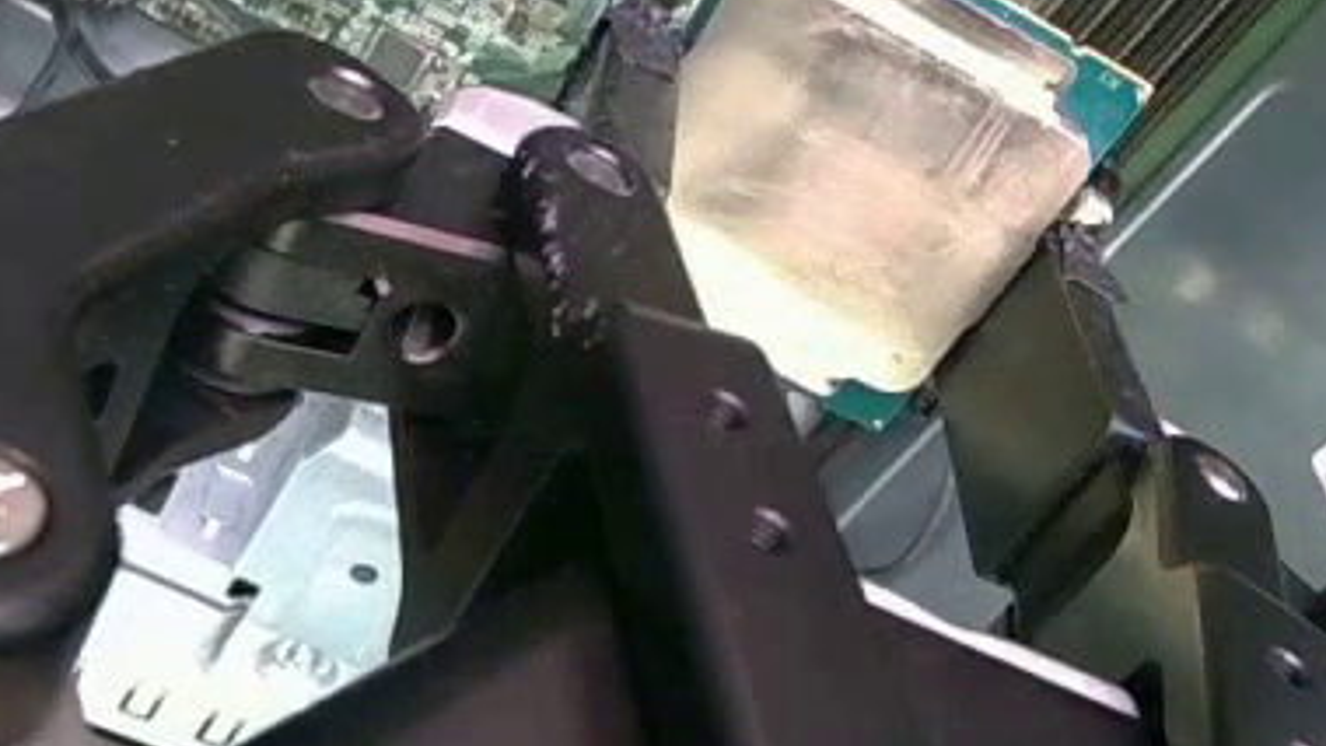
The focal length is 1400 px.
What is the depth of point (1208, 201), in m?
0.309
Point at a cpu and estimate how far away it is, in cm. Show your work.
Position in the image: (879, 183)
Opposite edges: (683, 60), (1022, 263)
Apparent span = √((1022 − 683)² + (263 − 60)²) = 395 px
True span ≈ 4.2 cm
Distance from the camera = focal length × true span / apparent span = 1400 × 4.2 / 395 = 14.9 cm
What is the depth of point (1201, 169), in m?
0.316
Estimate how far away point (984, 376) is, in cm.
14.8
